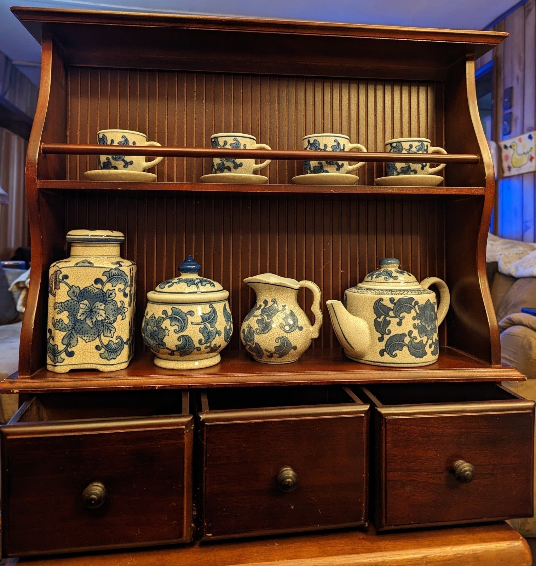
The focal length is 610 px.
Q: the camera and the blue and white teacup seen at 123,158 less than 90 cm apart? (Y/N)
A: Y
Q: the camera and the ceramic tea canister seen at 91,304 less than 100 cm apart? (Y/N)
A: Y
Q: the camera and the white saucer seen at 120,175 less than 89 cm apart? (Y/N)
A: Y
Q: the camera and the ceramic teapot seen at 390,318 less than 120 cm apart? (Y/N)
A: Y
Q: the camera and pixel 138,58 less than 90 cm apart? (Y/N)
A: Y
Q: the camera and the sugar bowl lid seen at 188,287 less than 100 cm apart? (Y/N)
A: Y
